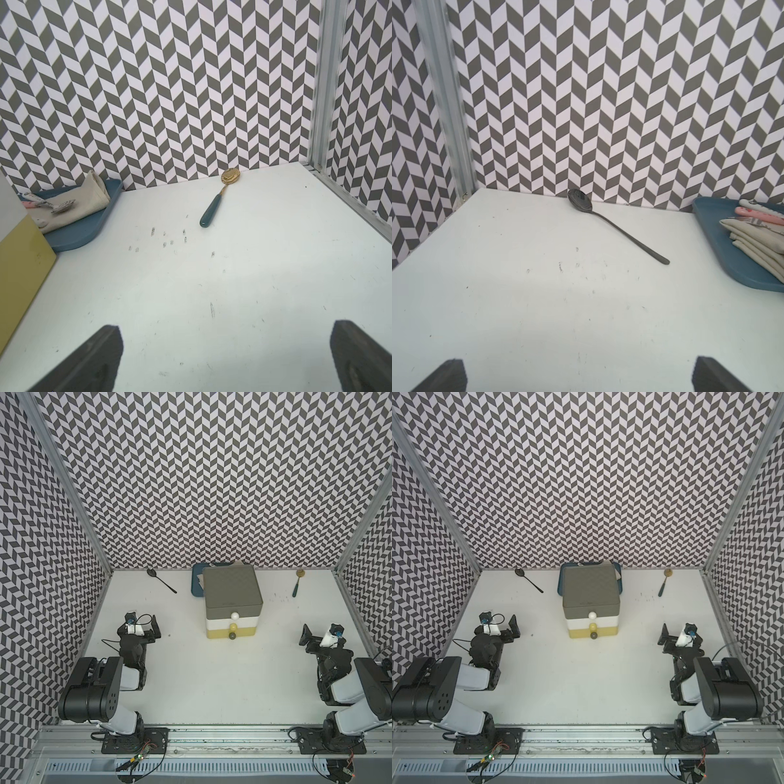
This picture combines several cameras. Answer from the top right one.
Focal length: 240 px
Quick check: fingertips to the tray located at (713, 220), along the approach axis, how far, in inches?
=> Around 11.8 in.
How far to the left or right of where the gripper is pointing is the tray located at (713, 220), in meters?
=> Right by 0.239 m.
